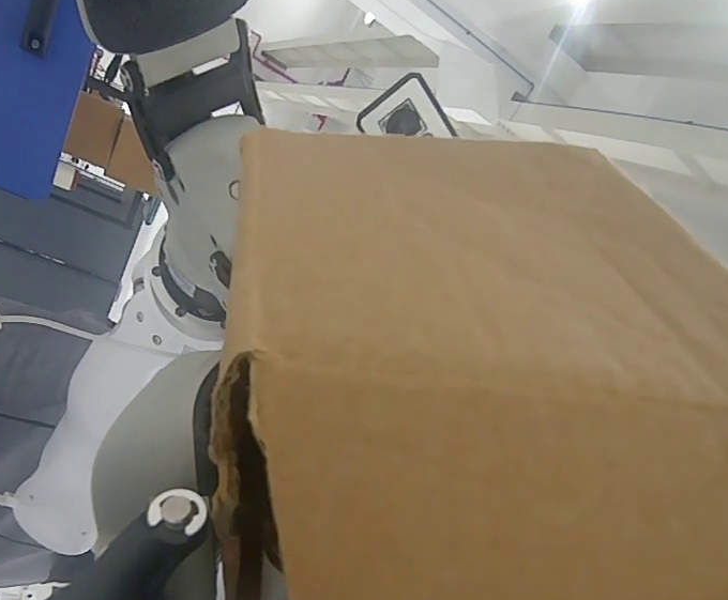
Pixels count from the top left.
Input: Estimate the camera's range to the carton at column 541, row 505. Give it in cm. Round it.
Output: The depth of the carton at column 541, row 505 is 7cm.
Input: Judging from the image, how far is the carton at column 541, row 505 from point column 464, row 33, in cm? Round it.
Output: The vector from the carton at column 541, row 505 to point column 464, row 33 has a length of 634cm.
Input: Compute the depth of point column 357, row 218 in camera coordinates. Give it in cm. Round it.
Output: The estimated depth of point column 357, row 218 from the camera is 11cm.
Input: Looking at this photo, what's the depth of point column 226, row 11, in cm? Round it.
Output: The z-distance from the camera to point column 226, row 11 is 18cm.
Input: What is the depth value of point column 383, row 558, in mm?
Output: The distance between the lens and point column 383, row 558 is 61mm.
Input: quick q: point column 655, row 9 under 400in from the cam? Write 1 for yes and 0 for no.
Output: 1
